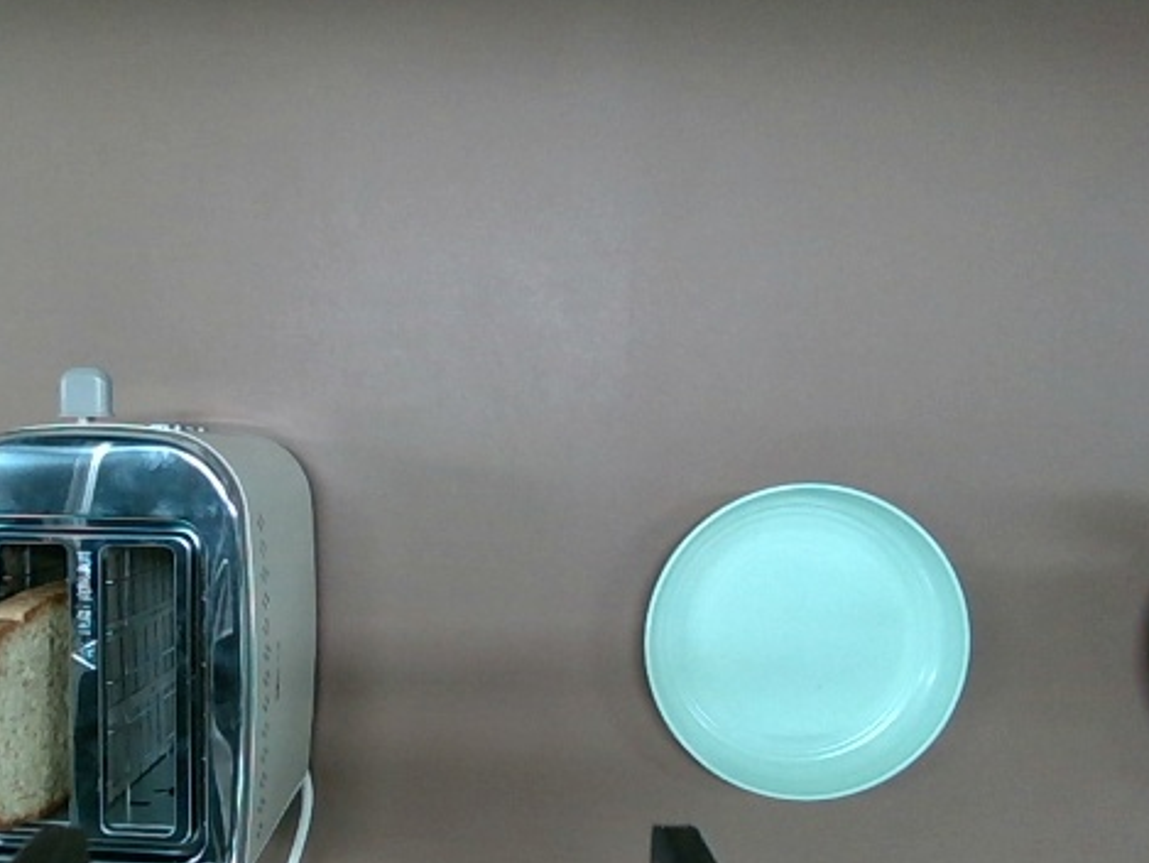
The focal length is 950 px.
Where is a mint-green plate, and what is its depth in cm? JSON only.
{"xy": [807, 643], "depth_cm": 60.2}
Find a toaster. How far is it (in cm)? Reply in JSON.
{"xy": [243, 623], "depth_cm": 45.0}
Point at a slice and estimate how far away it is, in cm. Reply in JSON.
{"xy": [8, 709], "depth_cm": 42.9}
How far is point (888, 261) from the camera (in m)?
0.593
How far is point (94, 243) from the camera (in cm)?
62.4
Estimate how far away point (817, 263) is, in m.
0.596
